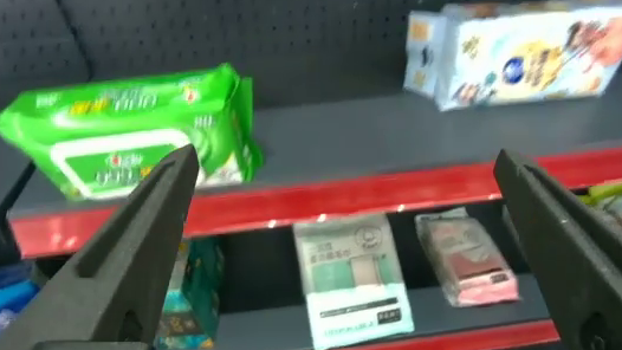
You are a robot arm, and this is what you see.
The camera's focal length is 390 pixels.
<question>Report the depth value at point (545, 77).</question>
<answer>43.8 cm</answer>
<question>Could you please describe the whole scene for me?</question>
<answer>The photo shows dark shelves with red front edges, seen from between two dark gripper fingers. A bright green soft pack and a white printed box sit on the upper shelf. Below are a white and green packet, a pink packet and a teal box, with a dark perforated panel behind the upper shelf.</answer>
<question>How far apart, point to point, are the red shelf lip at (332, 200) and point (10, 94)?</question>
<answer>55.4 cm</answer>
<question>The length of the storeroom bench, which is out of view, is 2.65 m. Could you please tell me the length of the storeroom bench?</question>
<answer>2.65 m</answer>
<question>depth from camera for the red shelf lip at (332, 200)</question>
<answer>40.1 cm</answer>
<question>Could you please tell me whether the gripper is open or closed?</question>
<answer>It is open.</answer>
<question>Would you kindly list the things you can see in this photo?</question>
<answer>I can see a green soft pack, a white box with colourful prints, a white and green packet, a pink packet, a teal box, dark shelves with red edges, and two gripper fingers.</answer>
